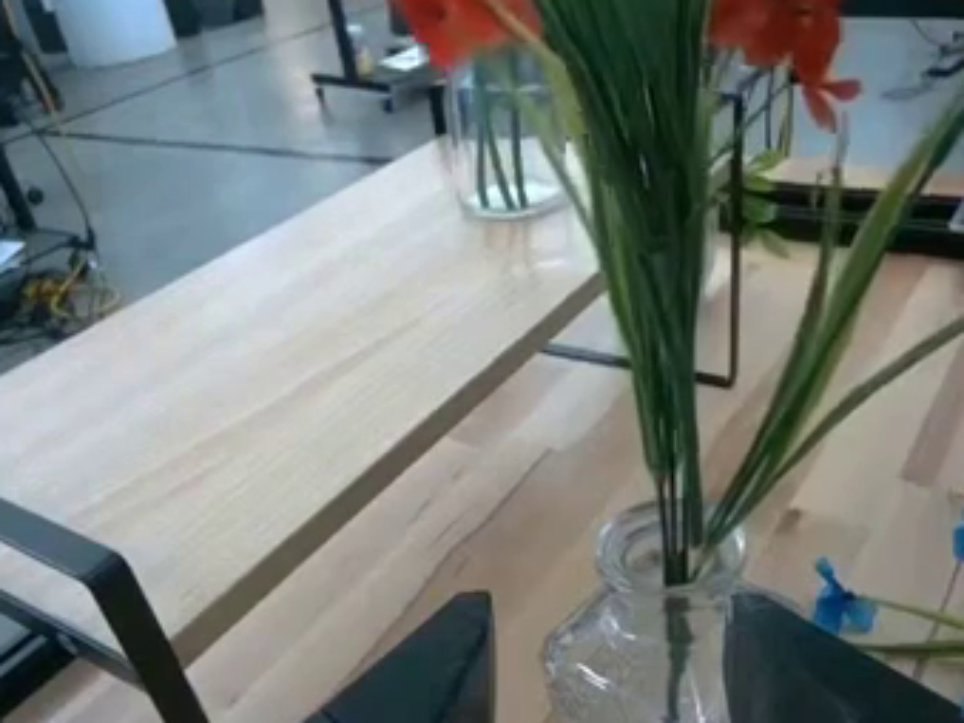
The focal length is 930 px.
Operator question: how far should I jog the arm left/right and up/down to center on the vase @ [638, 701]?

right 2.3 centimeters, then down 10.4 centimeters

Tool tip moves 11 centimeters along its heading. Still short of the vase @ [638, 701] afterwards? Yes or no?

yes

